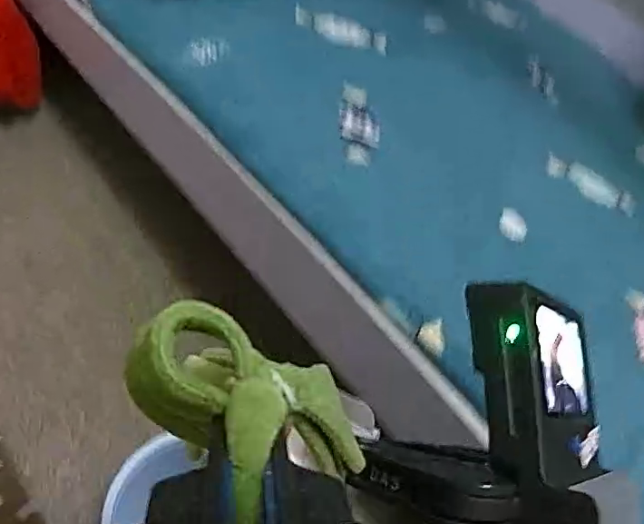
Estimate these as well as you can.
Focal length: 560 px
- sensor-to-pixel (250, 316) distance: 102.6 cm
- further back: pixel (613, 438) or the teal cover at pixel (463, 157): the teal cover at pixel (463, 157)
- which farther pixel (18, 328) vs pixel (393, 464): pixel (18, 328)
